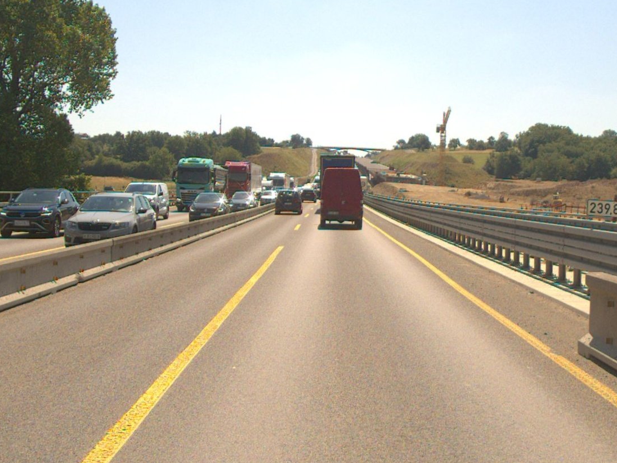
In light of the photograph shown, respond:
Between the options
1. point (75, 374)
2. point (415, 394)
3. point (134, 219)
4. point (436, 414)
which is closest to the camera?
point (436, 414)

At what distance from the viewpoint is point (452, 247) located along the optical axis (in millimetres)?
25671

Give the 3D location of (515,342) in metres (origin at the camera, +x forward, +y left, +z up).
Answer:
(9.76, -2.23, -1.13)

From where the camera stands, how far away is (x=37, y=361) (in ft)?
27.6

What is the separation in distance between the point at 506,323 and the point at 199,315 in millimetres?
3848

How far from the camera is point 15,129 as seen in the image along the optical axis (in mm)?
71962

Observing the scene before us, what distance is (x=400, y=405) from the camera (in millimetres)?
6757

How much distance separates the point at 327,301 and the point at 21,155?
65.4 m

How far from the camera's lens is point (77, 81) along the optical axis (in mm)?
74736

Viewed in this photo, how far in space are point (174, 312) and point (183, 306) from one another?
0.66 m

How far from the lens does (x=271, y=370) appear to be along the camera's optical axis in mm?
8102

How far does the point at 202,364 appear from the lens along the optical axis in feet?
27.3

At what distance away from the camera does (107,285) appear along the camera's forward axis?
1510cm

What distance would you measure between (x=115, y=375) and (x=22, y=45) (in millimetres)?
69745

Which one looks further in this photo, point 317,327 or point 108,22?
point 108,22

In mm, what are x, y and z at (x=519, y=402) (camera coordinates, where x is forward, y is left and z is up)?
(6927, -1609, -1236)

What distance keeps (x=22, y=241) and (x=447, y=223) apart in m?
13.6

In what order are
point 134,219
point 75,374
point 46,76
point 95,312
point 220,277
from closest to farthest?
point 75,374, point 95,312, point 220,277, point 134,219, point 46,76

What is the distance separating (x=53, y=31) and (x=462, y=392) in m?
71.8

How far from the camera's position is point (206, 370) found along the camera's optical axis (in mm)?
8008

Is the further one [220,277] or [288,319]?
[220,277]

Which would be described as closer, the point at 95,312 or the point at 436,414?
the point at 436,414

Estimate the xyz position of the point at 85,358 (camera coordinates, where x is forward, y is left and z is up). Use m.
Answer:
(8.54, 2.06, -1.12)
